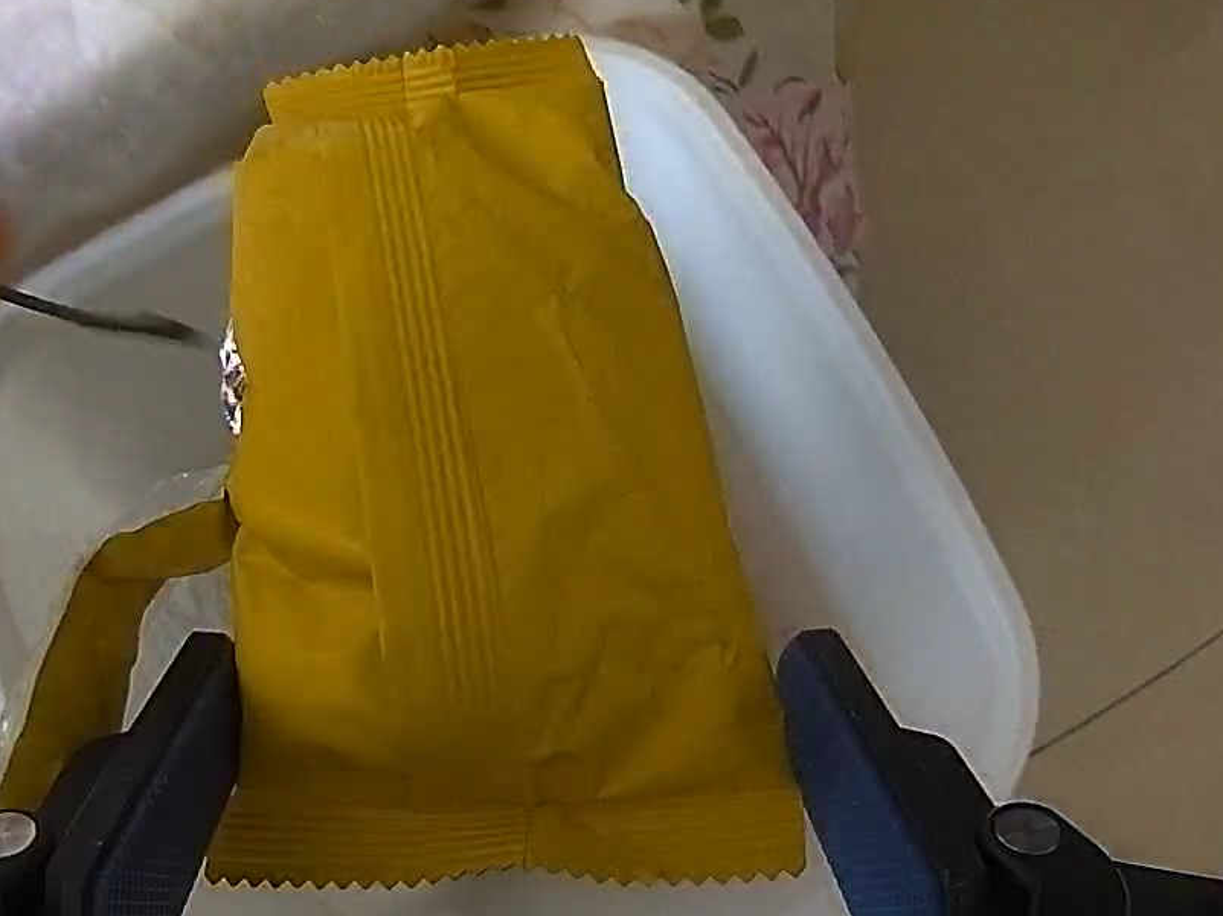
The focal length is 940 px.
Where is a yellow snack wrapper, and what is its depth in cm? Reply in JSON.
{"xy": [497, 642], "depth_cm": 10.0}
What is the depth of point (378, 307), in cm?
11.3
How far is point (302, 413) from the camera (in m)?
0.109
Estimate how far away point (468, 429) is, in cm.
10.7
